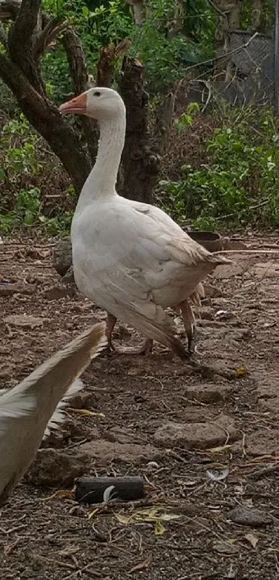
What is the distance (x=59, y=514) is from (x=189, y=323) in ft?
6.78

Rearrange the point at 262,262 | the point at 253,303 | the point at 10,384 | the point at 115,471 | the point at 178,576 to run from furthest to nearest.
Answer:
the point at 262,262 > the point at 253,303 > the point at 10,384 > the point at 115,471 > the point at 178,576

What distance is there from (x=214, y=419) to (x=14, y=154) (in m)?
6.39

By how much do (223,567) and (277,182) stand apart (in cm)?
717

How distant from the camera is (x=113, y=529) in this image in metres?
2.99

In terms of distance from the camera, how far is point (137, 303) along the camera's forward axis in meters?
4.61

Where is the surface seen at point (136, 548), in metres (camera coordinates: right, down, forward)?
(-0.01, 0.83, 2.87)

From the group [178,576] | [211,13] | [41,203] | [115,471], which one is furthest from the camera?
[211,13]

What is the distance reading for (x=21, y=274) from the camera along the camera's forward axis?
711 centimetres

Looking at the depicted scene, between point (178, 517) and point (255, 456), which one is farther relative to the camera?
point (255, 456)

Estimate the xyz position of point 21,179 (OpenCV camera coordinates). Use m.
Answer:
(-1.32, -1.24, 10.04)

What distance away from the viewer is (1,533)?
297 centimetres

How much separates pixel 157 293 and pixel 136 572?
2110mm

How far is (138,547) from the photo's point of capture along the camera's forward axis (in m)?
2.88

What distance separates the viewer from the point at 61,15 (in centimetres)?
678

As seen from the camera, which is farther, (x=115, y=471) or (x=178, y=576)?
(x=115, y=471)

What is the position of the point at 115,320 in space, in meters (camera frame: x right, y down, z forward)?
(-0.14, 0.18, 5.24)

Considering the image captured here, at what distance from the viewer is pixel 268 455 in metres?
3.68

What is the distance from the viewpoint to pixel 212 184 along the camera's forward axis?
9.67 meters

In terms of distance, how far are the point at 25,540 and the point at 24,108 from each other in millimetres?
4510

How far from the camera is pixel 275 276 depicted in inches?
279

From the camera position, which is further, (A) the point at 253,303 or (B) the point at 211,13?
(B) the point at 211,13

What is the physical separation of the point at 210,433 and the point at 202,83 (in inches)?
402
